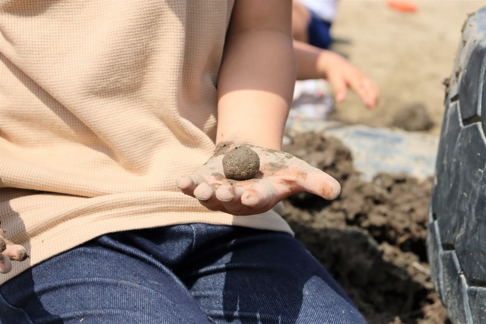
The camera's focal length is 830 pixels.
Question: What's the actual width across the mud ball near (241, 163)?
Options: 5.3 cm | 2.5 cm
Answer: 2.5 cm

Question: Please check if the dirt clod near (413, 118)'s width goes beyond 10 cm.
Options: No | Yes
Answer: No

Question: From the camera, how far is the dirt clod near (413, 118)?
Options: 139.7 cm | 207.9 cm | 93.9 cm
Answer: 139.7 cm

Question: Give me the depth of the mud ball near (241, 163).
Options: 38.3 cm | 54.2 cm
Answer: 54.2 cm

